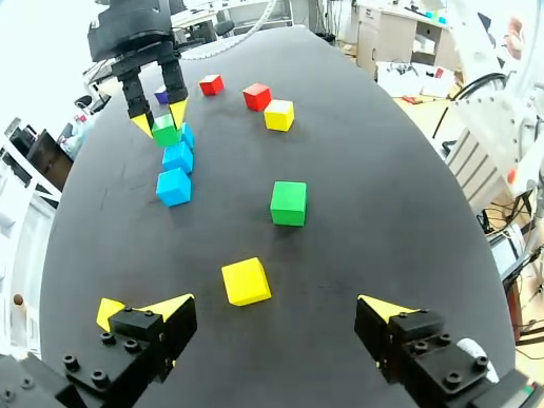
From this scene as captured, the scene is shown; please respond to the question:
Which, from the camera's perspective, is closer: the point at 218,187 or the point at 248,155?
the point at 218,187

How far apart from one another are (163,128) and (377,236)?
26.4cm

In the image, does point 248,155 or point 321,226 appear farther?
point 248,155

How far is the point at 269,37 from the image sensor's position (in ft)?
1.796

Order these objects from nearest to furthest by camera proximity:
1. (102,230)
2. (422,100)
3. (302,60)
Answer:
(102,230), (302,60), (422,100)

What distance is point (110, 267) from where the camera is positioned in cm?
21.4

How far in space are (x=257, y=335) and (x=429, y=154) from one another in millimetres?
298

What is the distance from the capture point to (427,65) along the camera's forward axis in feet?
4.774

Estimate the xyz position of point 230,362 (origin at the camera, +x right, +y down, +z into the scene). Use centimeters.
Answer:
(-3.6, 13.4, 15.2)

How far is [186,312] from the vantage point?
0.087 meters

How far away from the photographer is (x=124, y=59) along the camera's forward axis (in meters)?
0.165

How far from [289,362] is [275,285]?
7.0cm

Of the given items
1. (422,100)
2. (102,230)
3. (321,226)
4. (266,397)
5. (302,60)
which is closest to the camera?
(266,397)

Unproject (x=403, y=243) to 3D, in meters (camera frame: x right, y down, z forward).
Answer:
(0.128, 0.036, 0.187)

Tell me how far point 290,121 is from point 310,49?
13.33 inches

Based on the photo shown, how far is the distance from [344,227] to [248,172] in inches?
4.92

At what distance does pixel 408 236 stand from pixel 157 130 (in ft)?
0.991

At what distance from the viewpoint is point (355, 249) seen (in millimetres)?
192

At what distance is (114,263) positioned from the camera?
217 millimetres

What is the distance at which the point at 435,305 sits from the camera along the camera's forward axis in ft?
0.487

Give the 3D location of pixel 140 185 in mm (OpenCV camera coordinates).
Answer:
(-187, -30, 277)

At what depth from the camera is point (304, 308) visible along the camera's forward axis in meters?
0.171

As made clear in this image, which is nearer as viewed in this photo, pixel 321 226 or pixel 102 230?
pixel 321 226
